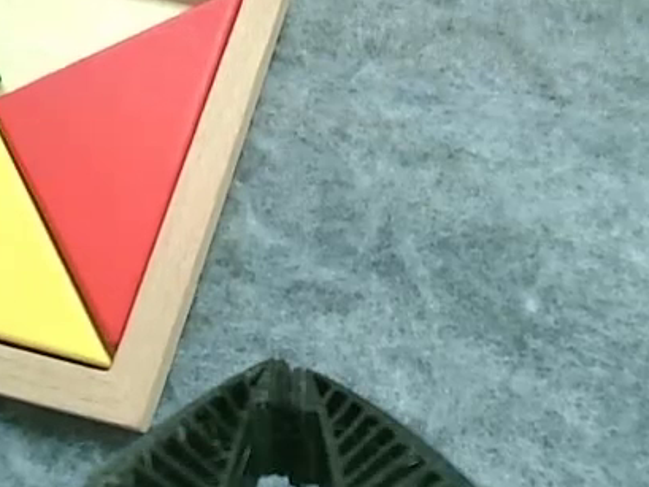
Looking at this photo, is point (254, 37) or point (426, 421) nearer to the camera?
point (426, 421)

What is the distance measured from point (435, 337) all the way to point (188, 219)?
6.2 centimetres

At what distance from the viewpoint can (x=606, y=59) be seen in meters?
0.189

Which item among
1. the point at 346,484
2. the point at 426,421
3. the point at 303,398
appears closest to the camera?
the point at 346,484

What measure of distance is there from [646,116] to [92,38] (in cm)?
14.3

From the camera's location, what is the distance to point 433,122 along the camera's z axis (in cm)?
18.0

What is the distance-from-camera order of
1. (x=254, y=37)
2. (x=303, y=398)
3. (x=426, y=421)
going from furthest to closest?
(x=254, y=37) > (x=426, y=421) > (x=303, y=398)

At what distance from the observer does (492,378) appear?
15.7 cm

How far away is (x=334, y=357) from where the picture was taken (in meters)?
0.159

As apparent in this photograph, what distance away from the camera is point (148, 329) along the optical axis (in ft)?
0.499

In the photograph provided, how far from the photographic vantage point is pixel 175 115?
0.169 m

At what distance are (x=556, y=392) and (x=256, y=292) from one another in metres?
0.070

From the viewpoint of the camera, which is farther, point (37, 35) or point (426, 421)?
point (37, 35)

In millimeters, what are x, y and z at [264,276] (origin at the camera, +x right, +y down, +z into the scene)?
(-14, 8, 165)

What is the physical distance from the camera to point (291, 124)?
18.0 centimetres

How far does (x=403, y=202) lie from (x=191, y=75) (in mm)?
60

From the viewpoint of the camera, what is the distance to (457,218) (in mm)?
170

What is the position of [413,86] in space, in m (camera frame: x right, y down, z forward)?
(0.023, -0.040, 0.184)

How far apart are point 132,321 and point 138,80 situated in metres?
0.059

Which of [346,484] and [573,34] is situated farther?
[573,34]

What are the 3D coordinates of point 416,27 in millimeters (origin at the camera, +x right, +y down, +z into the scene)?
(25, -58, 191)

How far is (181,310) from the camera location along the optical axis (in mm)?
155

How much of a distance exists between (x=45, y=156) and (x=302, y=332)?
0.071 metres
